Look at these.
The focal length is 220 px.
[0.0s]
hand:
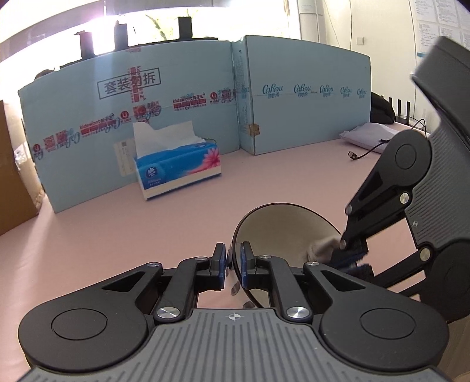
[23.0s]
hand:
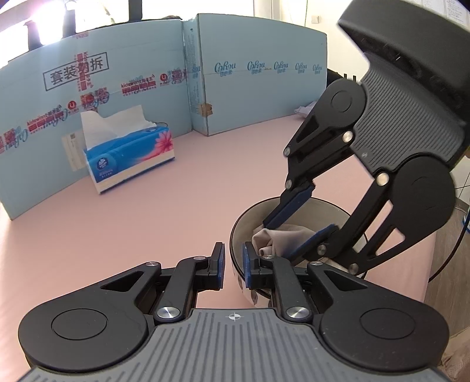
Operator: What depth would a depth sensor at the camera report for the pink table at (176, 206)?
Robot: 27.4 cm.
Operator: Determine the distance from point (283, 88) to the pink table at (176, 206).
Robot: 43.1 cm.
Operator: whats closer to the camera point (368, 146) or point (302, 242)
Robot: Point (368, 146).
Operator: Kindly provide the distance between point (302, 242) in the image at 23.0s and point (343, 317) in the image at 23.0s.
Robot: 12.1 cm.
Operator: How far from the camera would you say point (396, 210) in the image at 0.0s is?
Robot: 10.9 cm.
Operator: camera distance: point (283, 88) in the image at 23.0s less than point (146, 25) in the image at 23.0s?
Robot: No.
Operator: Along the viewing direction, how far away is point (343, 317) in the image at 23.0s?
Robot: 4.9 cm.
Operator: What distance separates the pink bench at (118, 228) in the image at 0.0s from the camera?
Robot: 29.9 cm.
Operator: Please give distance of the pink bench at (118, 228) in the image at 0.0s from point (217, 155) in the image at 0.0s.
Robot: 21.6 cm.
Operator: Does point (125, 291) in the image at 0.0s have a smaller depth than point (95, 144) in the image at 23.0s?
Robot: Yes.
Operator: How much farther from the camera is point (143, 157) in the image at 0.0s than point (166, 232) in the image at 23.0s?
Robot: 13.1 cm.
